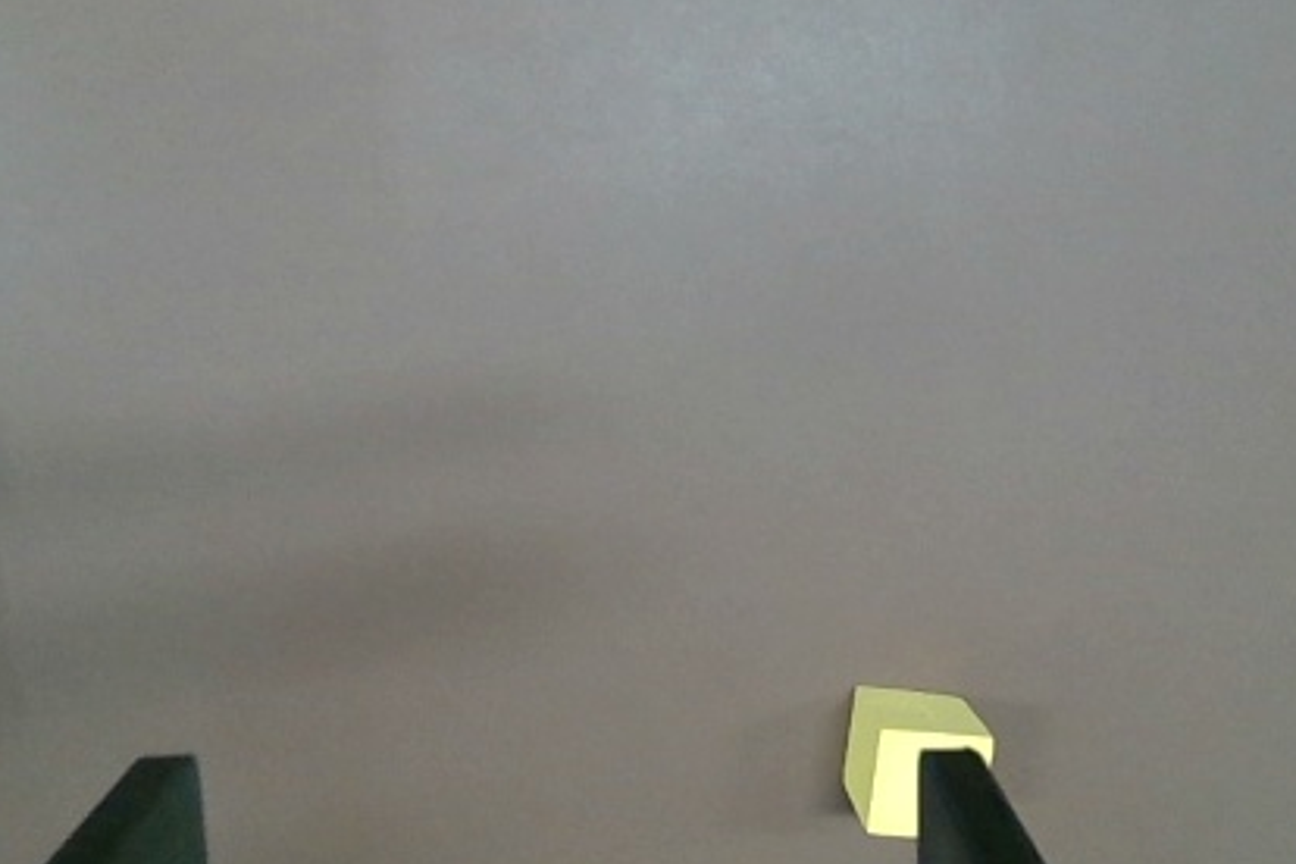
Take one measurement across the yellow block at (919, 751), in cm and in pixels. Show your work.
Real span ≈ 8.0 cm
Opposite edges: (911, 838), (926, 692)
Span in pixels = √((926 − 911)² + (838 − 692)²) = 147 px
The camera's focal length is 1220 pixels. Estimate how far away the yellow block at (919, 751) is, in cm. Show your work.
Depth = focal length × real span / span in pixels = 1220 × 8.0 / 147 = 66.4 cm
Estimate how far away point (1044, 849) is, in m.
0.707
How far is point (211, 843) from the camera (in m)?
0.683
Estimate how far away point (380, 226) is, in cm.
65.0
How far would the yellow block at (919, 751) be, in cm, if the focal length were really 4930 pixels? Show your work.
Depth = focal length × real span / span in pixels = 4930 × 8.0 / 147 = 268.3 cm
